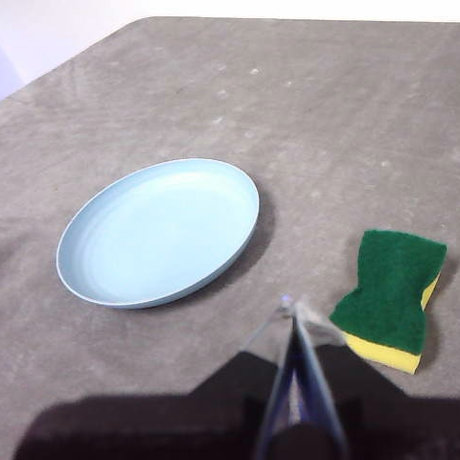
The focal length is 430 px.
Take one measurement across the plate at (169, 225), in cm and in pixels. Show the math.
Real size ≈ 20.0 cm
Edges: (62, 282), (255, 186)
Size in the image = sqrt((255 - 62)^2 + (282 - 186)^2) = 216 px
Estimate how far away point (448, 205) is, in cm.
41.3
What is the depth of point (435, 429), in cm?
5.3
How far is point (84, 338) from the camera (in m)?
0.376
